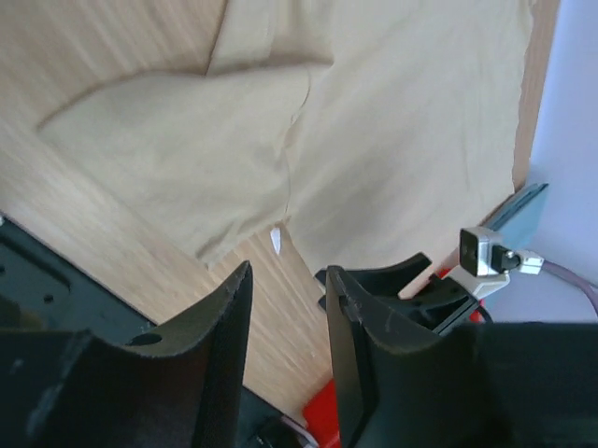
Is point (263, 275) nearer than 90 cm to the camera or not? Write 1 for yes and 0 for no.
1

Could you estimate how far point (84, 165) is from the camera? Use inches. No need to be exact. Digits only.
10

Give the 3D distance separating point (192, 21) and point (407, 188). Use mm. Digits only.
349

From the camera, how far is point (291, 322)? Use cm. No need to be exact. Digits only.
48

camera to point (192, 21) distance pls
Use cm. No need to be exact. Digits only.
25

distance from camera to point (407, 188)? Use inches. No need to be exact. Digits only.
20

